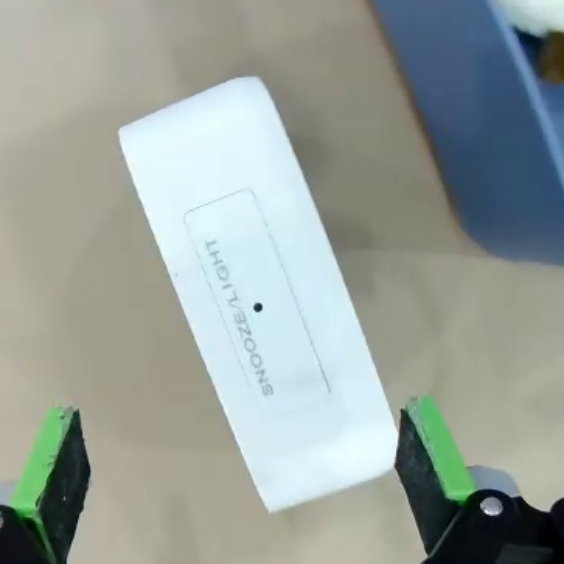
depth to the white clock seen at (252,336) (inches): 6.3
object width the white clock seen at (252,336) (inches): 1.8
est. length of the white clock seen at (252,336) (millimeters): 129
